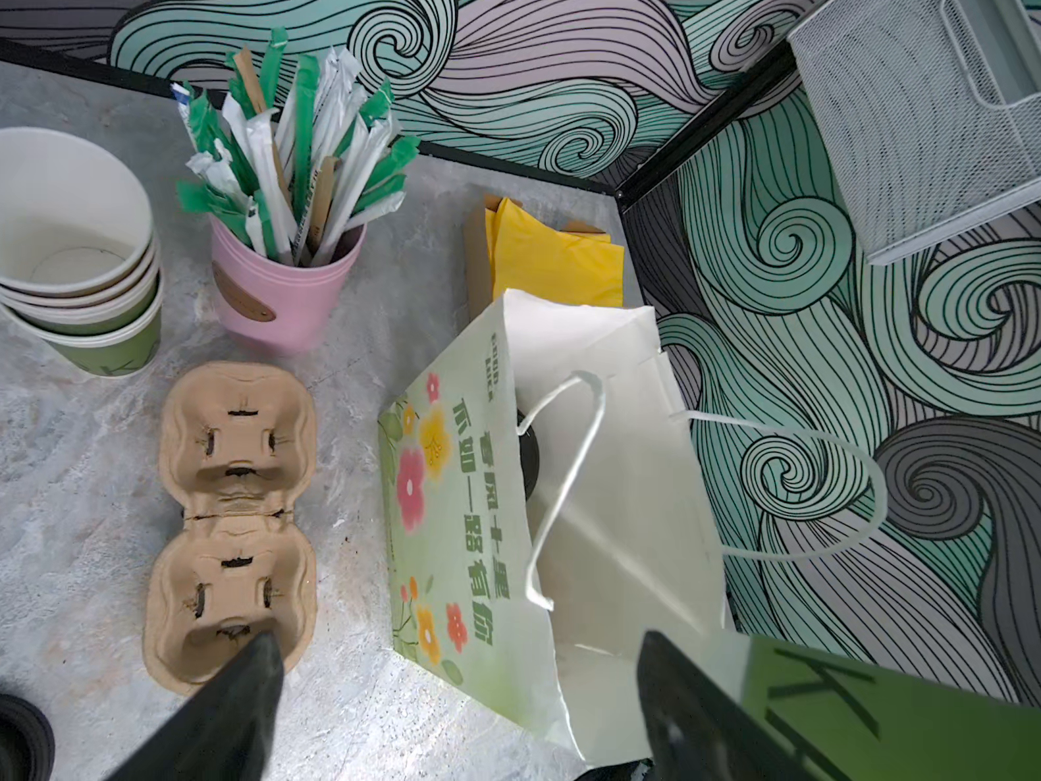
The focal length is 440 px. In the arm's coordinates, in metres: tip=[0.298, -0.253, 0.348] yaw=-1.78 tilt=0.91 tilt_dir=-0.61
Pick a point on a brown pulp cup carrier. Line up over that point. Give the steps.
Brown pulp cup carrier: at (234, 573)
Going straight down, the gripper lands at: (285, 595)
Gap right in the picture: about -0.037 m
Gap up in the picture: about 0.014 m
Picture right, in the arm's axes = (cos(yaw), sin(yaw)) = (cos(-1.78), sin(-1.78)) = (-0.208, -0.978)
Picture up, in the arm's axes = (-sin(yaw), cos(yaw)) = (0.978, -0.208)
Move = gap right * picture right + gap up * picture up = -0.037 * (-0.208, -0.978) + 0.014 * (0.978, -0.208) = (0.021, 0.033) m
Goal = tip + move = (0.298, -0.253) + (0.021, 0.033) = (0.319, -0.220) m
Distance to move = sqrt(0.021^2 + 0.033^2) = 0.039 m
Lined up already (within 0.02 m)? 0.039 >= 0.02, so no
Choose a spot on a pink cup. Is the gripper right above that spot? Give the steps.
Pink cup: at (273, 301)
Going straight down, the gripper lands at: (285, 595)
Gap right in the picture: about -0.038 m
Gap up in the picture: about 0.193 m
Picture right, in the arm's axes = (cos(yaw), sin(yaw)) = (cos(-1.78), sin(-1.78)) = (-0.208, -0.978)
Picture up, in the arm's axes = (-sin(yaw), cos(yaw)) = (0.978, -0.208)
Move = gap right * picture right + gap up * picture up = -0.038 * (-0.208, -0.978) + 0.193 * (0.978, -0.208) = (0.197, -0.003) m
Goal = tip + move = (0.298, -0.253) + (0.197, -0.003) = (0.495, -0.256) m
Distance to move = sqrt(0.197^2 + (-0.003)^2) = 0.197 m
Lined up (within 0.02 m)? 0.197 >= 0.02, so no
